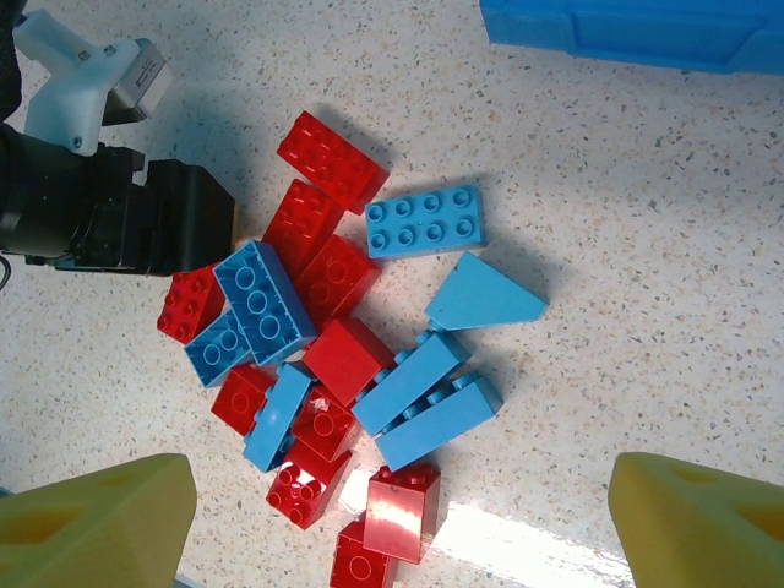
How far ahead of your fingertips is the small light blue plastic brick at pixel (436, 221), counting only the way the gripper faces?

Approx. 0.183 meters.

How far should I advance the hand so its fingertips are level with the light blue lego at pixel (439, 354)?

Approx. 0.137 meters.

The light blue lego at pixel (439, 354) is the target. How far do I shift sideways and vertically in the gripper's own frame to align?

0.021 meters to the right, then 0.061 meters down.

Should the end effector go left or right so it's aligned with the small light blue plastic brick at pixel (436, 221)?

Right.

